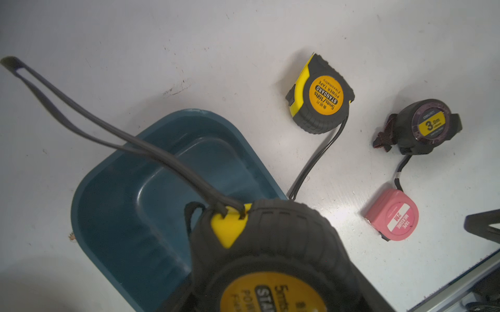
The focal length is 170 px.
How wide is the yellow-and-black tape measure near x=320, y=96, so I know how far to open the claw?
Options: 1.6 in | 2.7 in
2.7 in
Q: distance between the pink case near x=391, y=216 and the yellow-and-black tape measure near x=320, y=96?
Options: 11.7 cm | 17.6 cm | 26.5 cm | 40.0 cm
17.6 cm
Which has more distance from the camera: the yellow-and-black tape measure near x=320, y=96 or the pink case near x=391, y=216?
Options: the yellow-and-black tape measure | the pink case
the pink case
